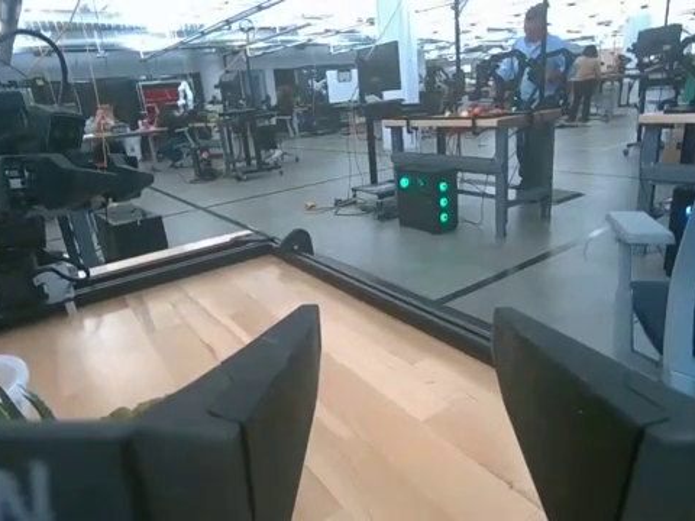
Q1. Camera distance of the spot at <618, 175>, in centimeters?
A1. 451.8

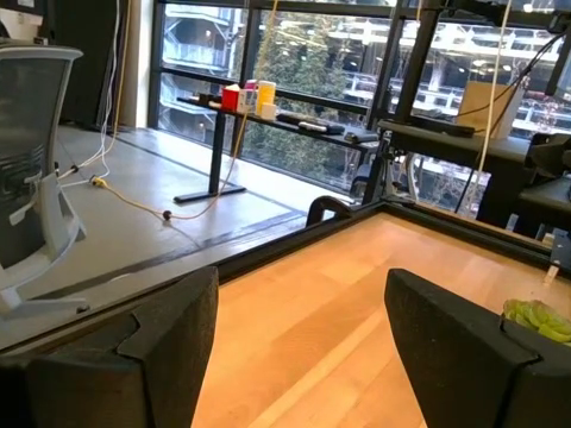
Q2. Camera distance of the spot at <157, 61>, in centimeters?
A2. 460.5

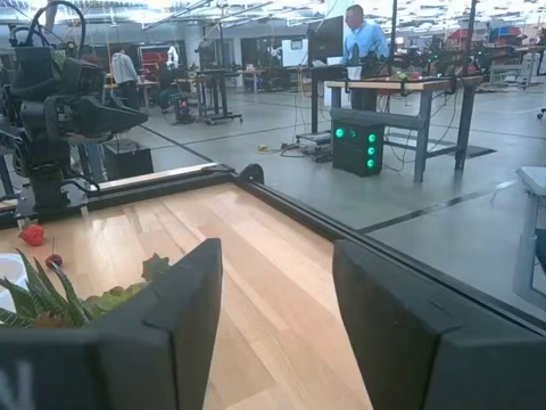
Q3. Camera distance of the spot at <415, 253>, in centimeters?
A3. 244.8

